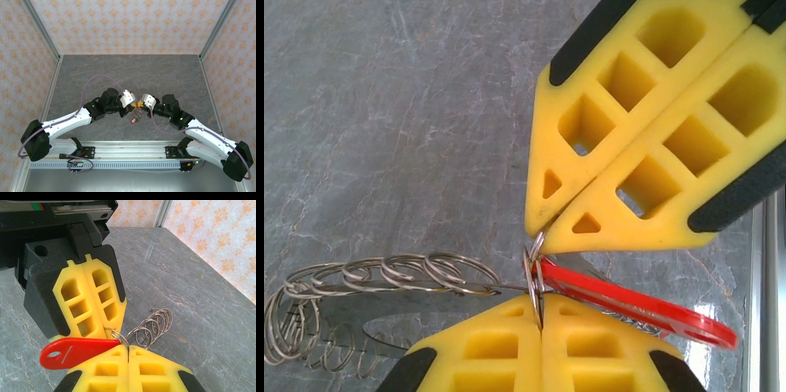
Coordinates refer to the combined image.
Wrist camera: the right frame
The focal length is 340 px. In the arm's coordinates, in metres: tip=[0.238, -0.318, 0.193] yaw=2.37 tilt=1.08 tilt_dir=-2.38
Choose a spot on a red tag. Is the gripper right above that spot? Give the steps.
Red tag: at (637, 303)
Going straight down, the gripper lands at: (541, 311)
Gap right in the picture ≈ 0.019 m
Gap up in the picture ≈ -0.004 m
Picture right, in the arm's axes = (cos(yaw), sin(yaw)) = (cos(2.37), sin(2.37)) = (-0.717, 0.697)
Picture up, in the arm's axes = (-sin(yaw), cos(yaw)) = (-0.697, -0.717)
Move = gap right × picture right + gap up × picture up = 0.019 × (-0.717, 0.697) + (-0.004) × (-0.697, -0.717) = (-0.011, 0.016) m
Target = tip + move = (0.238, -0.318) + (-0.011, 0.016) = (0.227, -0.302) m
Length of the move = √((-0.011)² + 0.016²) = 0.019 m
Lined up (within 0.02 m)? 0.019 < 0.02, so yes
